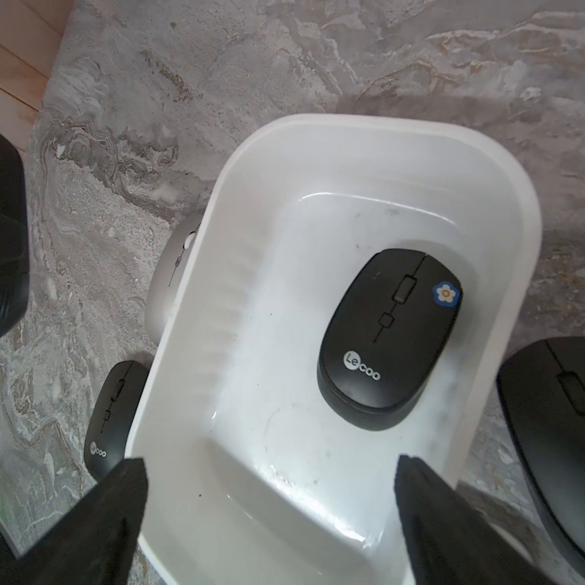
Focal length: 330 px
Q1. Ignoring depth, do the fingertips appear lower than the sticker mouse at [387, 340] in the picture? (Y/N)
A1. Y

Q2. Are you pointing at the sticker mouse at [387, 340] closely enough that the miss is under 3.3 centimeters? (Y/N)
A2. N

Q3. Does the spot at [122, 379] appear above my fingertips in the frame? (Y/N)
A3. Y

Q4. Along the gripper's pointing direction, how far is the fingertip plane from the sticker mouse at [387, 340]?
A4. About 3.1 inches

